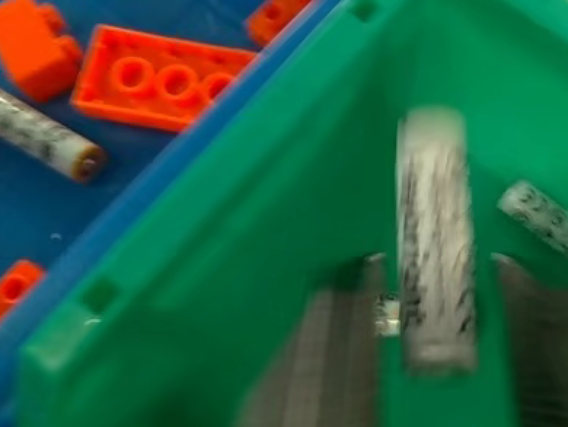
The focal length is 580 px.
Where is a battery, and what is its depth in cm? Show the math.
Position in the image: (8, 117)
Opposite edges: (22, 149), (43, 113)
Apparent size = sqrt((43 - 22)^2 + (149 - 113)^2) = 42 px
Actual size ≈ 1.3 cm
Distance from the camera = focal length * actual size / apparent size = 580 * 1.3 / 42 = 18.0 cm
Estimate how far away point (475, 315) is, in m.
0.099
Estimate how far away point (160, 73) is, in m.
0.188
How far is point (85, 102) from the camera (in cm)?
18.4
